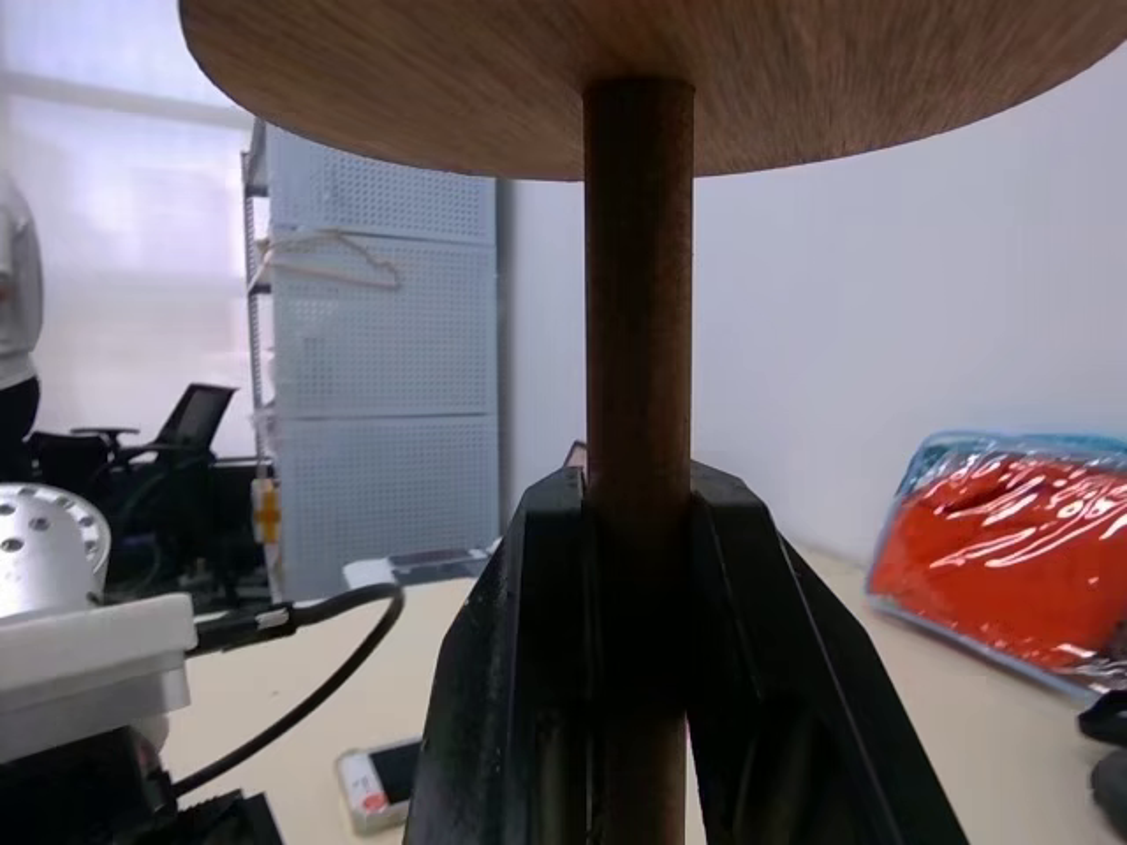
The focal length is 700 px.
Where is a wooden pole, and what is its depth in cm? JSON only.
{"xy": [636, 118], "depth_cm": 8.0}
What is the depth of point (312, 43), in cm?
7.5
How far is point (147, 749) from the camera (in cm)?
17.2
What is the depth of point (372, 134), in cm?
10.3
